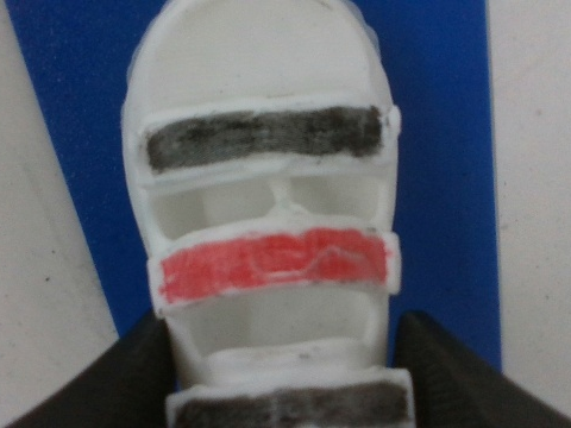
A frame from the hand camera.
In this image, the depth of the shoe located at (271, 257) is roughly 8.8 centimeters.
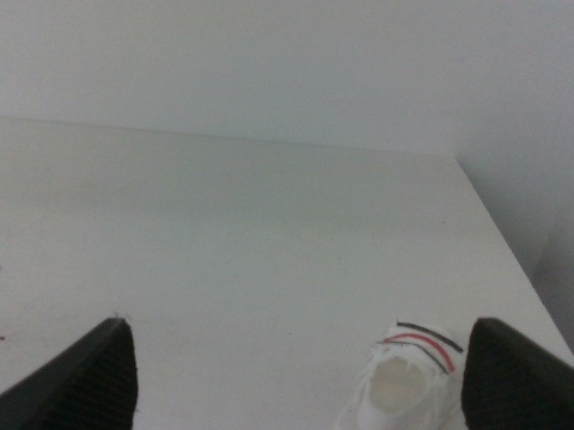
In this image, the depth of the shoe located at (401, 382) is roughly 27.0 centimeters.
